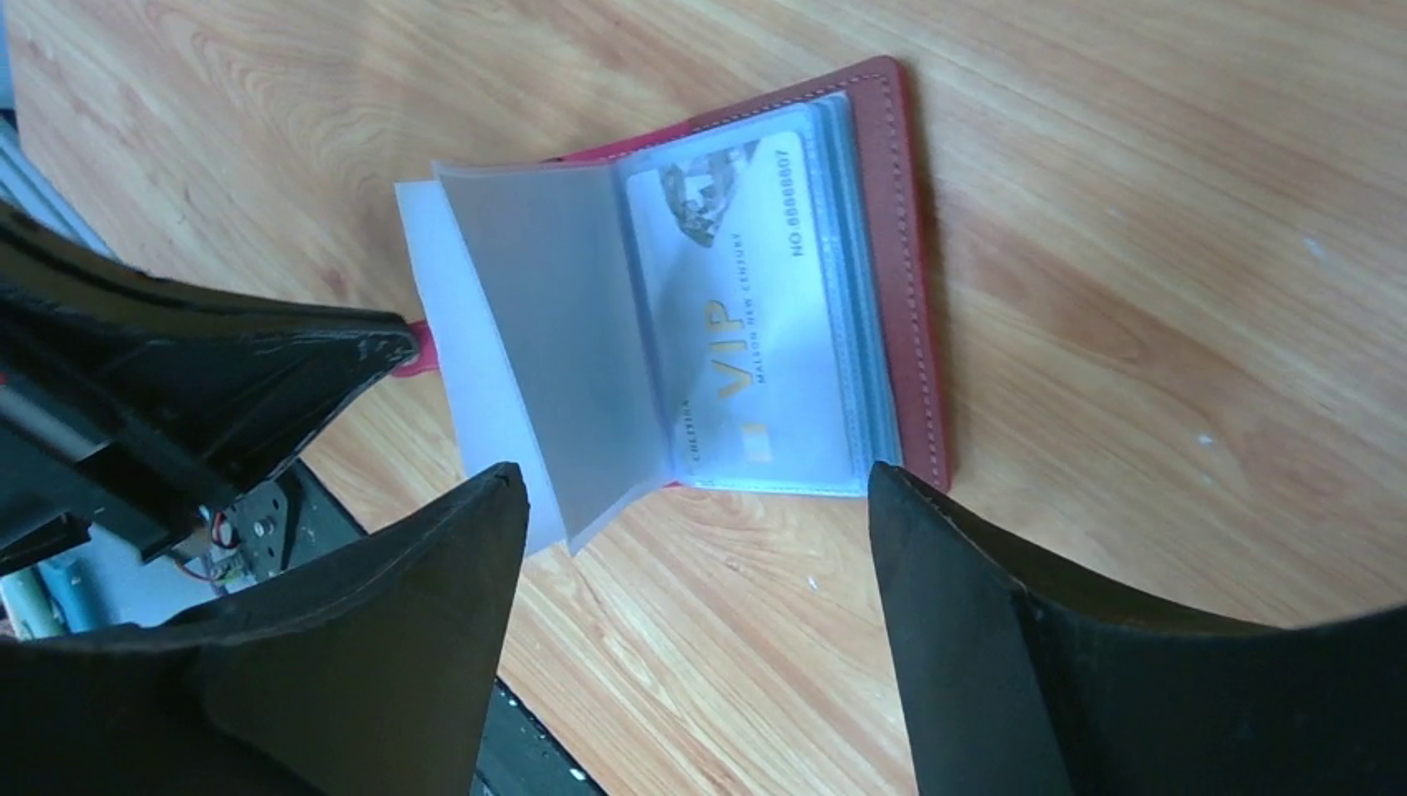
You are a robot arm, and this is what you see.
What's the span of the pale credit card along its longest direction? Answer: Approx. 9.2 centimeters
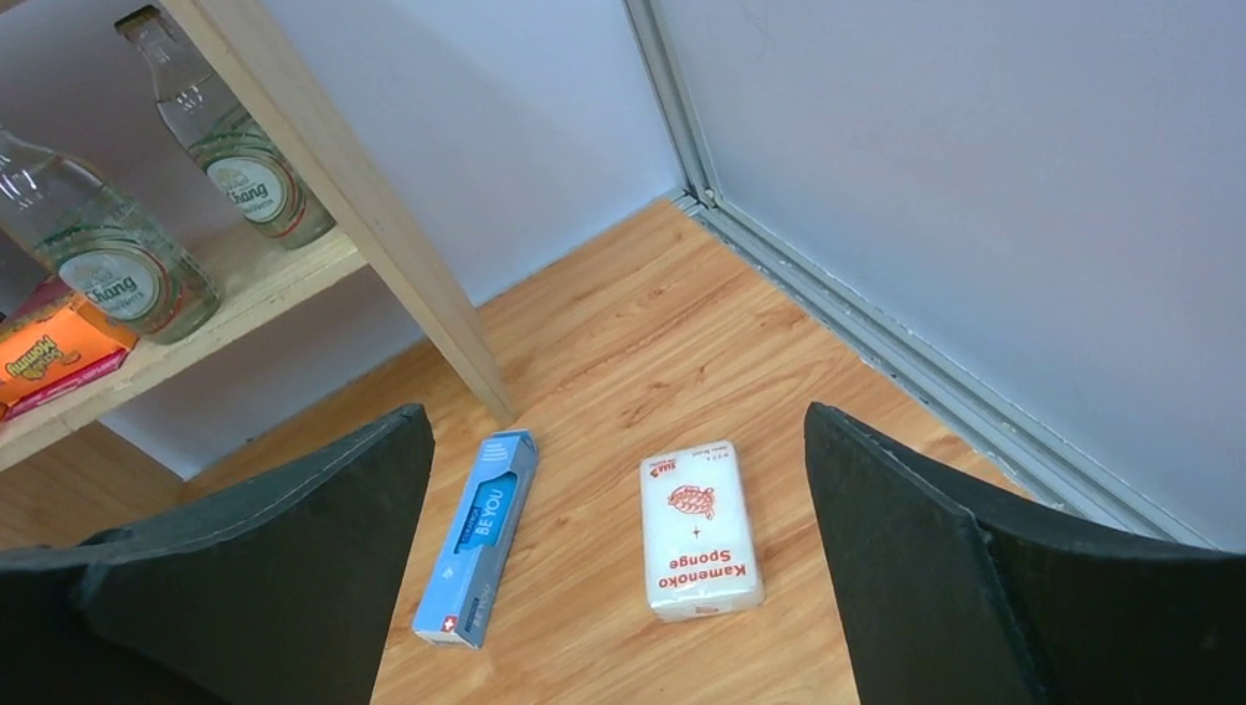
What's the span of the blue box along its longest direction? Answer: Approx. 16.6 centimeters
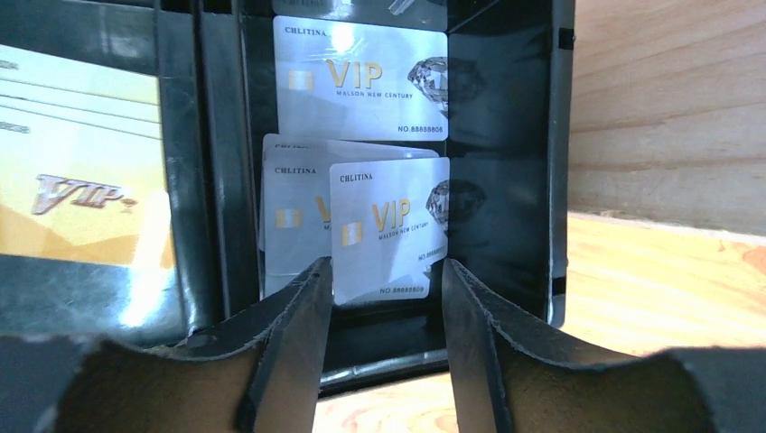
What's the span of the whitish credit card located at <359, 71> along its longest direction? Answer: Approx. 8.2 centimeters
